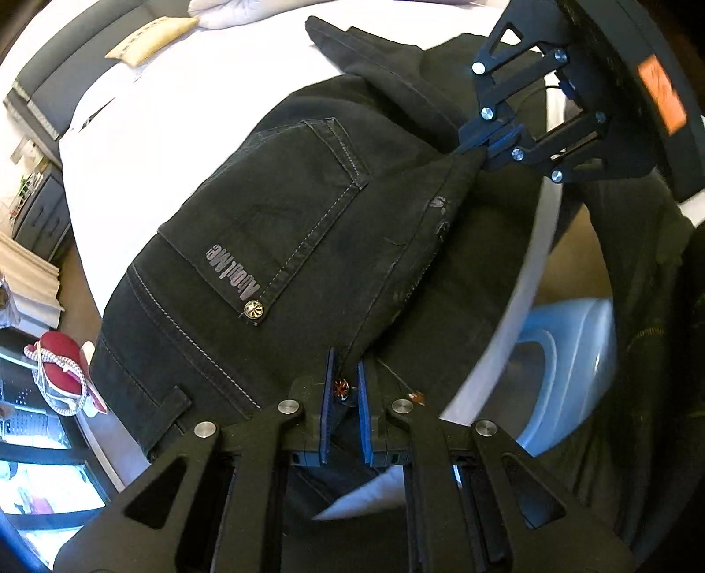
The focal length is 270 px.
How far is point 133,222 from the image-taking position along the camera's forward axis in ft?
0.82

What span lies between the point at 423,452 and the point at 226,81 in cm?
57.0

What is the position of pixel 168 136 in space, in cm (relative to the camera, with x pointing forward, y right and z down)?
(31.4, -28.1, -23.5)

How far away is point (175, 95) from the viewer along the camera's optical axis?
0.39m

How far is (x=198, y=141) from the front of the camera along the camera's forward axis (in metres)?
0.29

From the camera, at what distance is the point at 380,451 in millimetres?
63

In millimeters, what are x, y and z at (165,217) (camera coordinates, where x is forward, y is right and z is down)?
(243, -196, -75)

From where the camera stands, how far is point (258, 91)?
321 millimetres

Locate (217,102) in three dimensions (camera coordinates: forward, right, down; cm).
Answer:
(32.8, -20.6, -29.4)

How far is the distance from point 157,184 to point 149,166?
67mm

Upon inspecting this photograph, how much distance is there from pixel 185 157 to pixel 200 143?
2.8 cm

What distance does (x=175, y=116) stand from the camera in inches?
13.38

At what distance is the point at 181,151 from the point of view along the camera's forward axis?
0.29m

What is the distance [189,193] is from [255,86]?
0.23 meters

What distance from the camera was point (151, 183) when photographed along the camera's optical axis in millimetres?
273

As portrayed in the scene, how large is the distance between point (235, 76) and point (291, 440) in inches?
21.99

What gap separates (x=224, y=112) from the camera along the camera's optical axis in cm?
31.0
